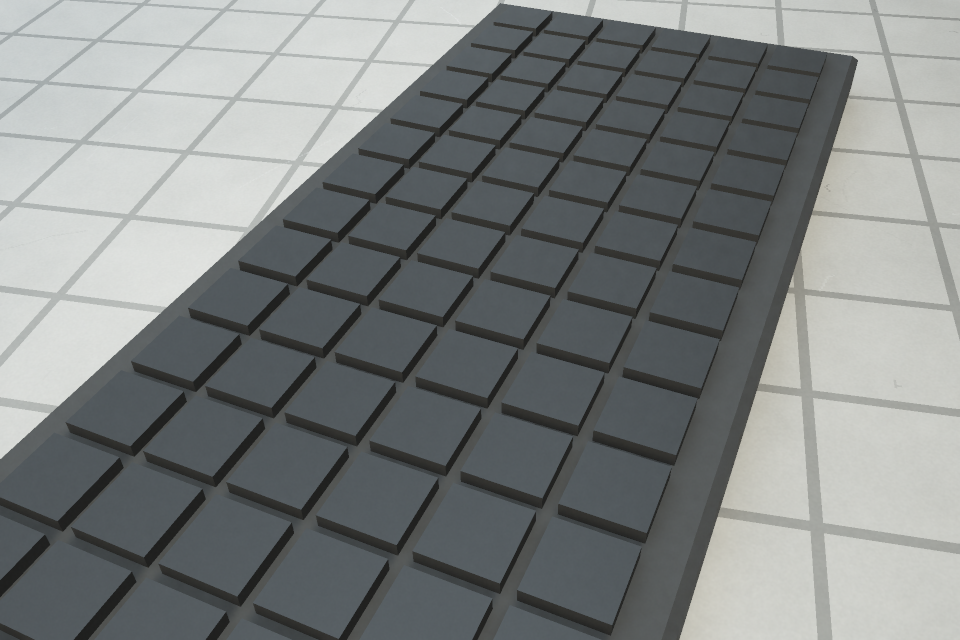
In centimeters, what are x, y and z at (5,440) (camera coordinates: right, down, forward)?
(-10.3, 2.6, 20.0)

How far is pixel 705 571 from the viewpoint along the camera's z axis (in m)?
0.171

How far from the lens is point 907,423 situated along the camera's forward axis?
198 mm

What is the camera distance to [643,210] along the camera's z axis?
23.2 centimetres

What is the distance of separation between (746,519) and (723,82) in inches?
6.12

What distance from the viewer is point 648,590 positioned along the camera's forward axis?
0.499ft

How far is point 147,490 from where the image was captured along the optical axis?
6.56 inches

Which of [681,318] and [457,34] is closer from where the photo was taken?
[681,318]

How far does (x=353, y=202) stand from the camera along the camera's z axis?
238 mm

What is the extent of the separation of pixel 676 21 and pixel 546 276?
196 mm

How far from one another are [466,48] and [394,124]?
52mm

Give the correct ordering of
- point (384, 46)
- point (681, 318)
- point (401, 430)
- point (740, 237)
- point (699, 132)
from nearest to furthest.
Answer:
point (401, 430), point (681, 318), point (740, 237), point (699, 132), point (384, 46)

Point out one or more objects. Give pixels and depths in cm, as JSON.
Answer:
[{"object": "keyboard", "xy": [450, 362], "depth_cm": 19.1}]

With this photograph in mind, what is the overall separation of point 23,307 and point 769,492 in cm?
18.5

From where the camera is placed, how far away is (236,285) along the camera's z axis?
0.696ft

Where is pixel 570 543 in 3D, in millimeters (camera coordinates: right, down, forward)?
(15, 38, 156)

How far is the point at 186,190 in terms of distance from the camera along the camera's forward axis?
276mm

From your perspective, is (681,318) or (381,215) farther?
(381,215)
